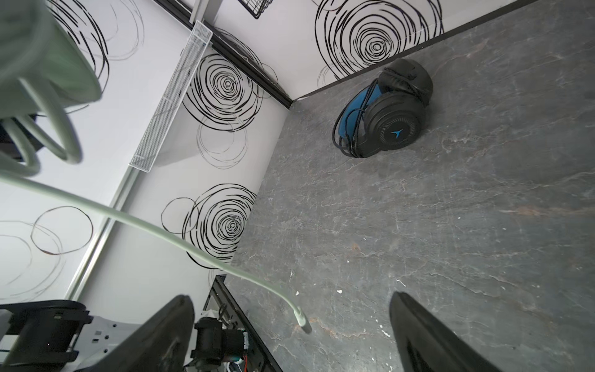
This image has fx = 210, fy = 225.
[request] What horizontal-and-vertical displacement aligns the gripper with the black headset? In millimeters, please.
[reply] Right by 167 mm; up by 43 mm
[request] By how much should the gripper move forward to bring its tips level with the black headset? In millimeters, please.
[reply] 299 mm
